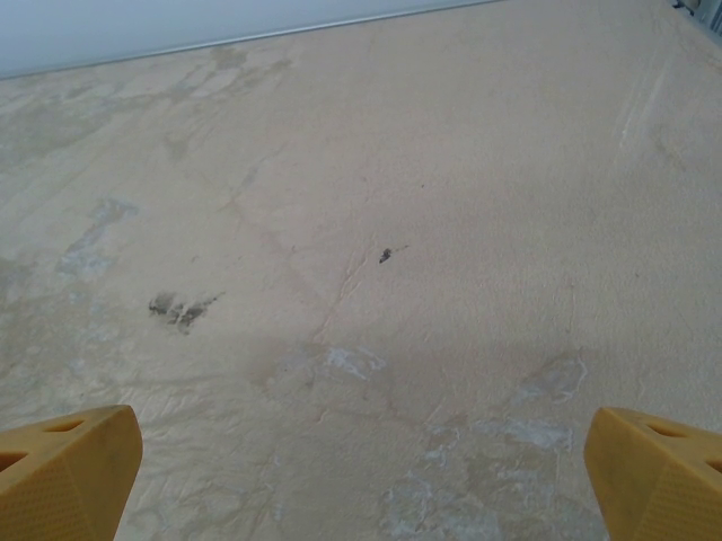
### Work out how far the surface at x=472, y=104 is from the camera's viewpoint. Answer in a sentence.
The z-distance from the camera to the surface at x=472, y=104 is 10.7 in.

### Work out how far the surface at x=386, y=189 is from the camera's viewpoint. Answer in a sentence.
The z-distance from the camera to the surface at x=386, y=189 is 9.3 in.

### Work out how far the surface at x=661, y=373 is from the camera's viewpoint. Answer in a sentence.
The z-distance from the camera to the surface at x=661, y=373 is 6.2 in.

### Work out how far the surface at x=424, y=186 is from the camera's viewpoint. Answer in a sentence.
The z-distance from the camera to the surface at x=424, y=186 is 9.2 in.

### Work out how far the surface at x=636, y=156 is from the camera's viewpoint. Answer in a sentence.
The z-distance from the camera to the surface at x=636, y=156 is 9.0 in.

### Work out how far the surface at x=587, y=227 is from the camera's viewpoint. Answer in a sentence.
The z-distance from the camera to the surface at x=587, y=227 is 8.0 in.

